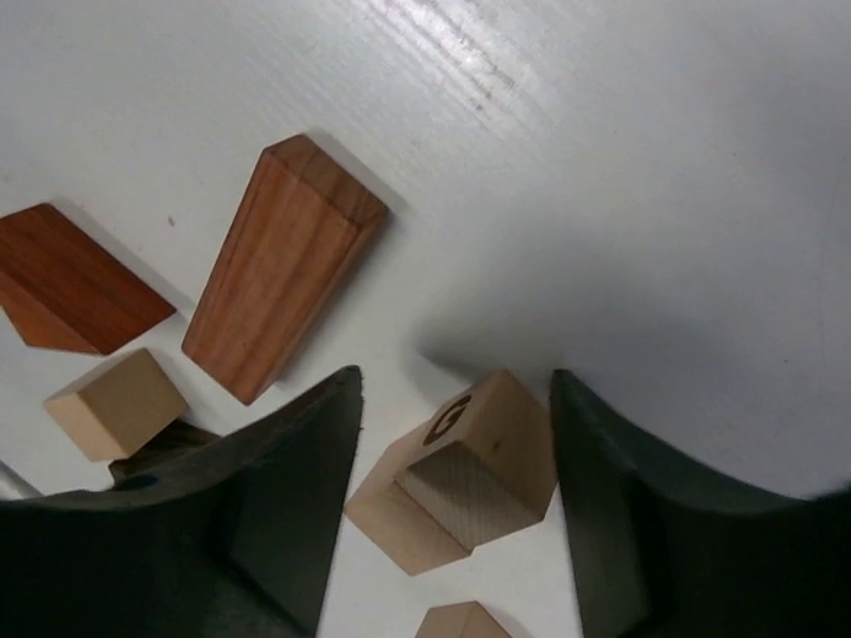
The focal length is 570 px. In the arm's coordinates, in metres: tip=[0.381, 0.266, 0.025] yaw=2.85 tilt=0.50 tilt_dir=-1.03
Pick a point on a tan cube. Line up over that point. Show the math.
Tan cube: at (123, 402)
Spot straight below the gripper: (470, 357)
Error right in the image ≈ -0.131 m
Error up in the image ≈ -0.044 m
Image right, in the arm's axes = (cos(yaw), sin(yaw)) = (cos(2.85), sin(2.85)) = (-0.958, 0.287)
Image up, in the arm's axes = (-sin(yaw), cos(yaw)) = (-0.287, -0.958)
Move = error right * image right + error up * image up = -0.131 * (-0.958, 0.287) + (-0.044) * (-0.287, -0.958) = (0.138, 0.005) m
Target = tip + move = (0.381, 0.266) + (0.138, 0.005) = (0.519, 0.271) m
Distance to move = sqrt(0.138^2 + 0.005^2) = 0.138 m
Already lined up (within 0.02 m)? 0.138 >= 0.02, so no
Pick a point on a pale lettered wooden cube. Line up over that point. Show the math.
Pale lettered wooden cube: at (458, 631)
Spot straight below the gripper: (470, 357)
Error right in the image ≈ -0.002 m
Error up in the image ≈ -0.120 m
Image right, in the arm's axes = (cos(yaw), sin(yaw)) = (cos(2.85), sin(2.85)) = (-0.958, 0.287)
Image up, in the arm's axes = (-sin(yaw), cos(yaw)) = (-0.287, -0.958)
Move = error right * image right + error up * image up = -0.002 * (-0.958, 0.287) + (-0.120) * (-0.287, -0.958) = (0.036, 0.114) m
Target = tip + move = (0.381, 0.266) + (0.036, 0.114) = (0.417, 0.380) m
Distance to move = sqrt(0.036^2 + 0.114^2) = 0.120 m
Already lined up (within 0.02 m)? 0.120 >= 0.02, so no
